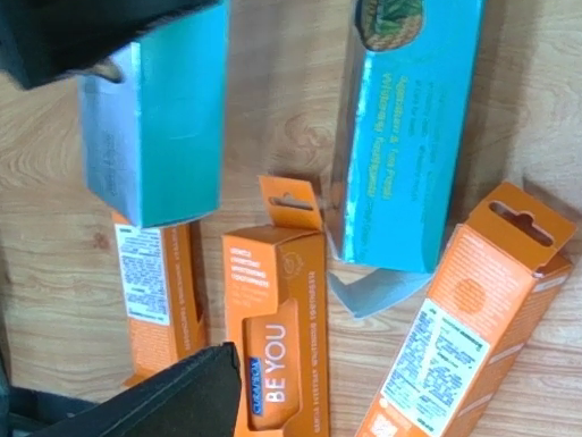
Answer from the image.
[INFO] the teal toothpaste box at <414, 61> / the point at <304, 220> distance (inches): 5
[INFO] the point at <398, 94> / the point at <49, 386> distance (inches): 17
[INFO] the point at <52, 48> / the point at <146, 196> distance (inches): 3
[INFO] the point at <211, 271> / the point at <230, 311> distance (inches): 2
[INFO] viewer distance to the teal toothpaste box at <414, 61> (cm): 27
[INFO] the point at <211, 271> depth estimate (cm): 43
